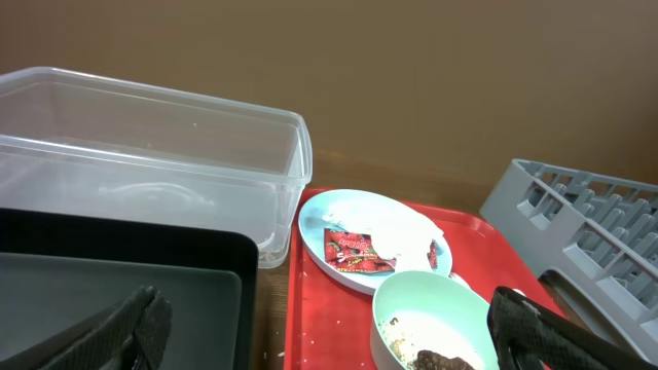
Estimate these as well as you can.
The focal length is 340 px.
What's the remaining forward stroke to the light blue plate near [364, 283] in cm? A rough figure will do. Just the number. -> 19
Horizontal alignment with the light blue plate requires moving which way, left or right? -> right
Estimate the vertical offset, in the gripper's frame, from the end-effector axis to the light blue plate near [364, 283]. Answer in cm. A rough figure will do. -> down: 17
